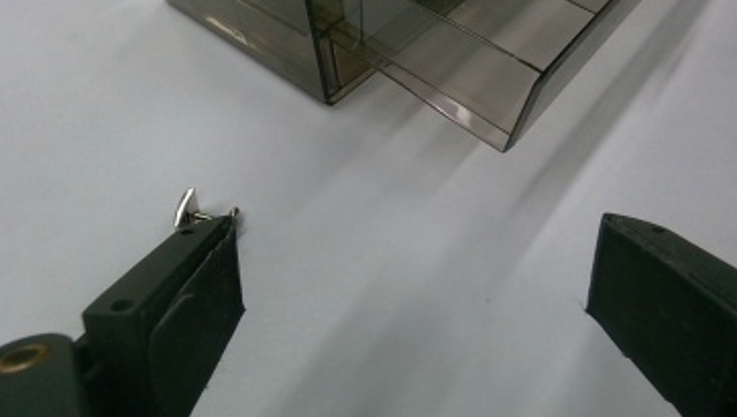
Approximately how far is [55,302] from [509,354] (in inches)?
6.09

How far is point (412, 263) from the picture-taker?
0.154 meters

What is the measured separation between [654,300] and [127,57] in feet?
0.783

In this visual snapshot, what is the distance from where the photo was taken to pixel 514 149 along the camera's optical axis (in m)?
0.177

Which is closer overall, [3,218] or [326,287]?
[326,287]

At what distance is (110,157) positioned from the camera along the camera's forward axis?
18.6cm

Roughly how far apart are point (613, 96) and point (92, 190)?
221mm

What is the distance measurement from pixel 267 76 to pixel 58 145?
0.312 feet

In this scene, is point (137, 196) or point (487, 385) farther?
point (137, 196)

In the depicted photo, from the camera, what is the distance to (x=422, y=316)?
0.475ft

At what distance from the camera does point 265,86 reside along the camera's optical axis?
0.202 meters

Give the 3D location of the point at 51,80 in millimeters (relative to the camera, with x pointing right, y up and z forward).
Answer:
(-153, 62, 213)

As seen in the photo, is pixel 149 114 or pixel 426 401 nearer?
pixel 426 401

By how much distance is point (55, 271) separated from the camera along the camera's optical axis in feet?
0.526

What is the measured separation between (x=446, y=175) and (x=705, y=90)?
12.1 cm

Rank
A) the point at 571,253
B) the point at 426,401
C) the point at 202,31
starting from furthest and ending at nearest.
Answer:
the point at 202,31
the point at 571,253
the point at 426,401

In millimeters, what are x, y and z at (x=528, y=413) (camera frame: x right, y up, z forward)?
(47, -60, 128)

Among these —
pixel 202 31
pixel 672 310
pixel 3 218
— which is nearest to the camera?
pixel 672 310

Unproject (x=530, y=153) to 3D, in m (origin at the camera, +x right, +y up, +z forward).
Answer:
(0.064, 0.022, 0.175)

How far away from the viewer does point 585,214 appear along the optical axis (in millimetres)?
160

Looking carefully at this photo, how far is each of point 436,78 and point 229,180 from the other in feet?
0.296

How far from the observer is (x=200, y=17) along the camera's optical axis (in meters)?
0.223

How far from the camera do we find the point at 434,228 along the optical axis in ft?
0.527
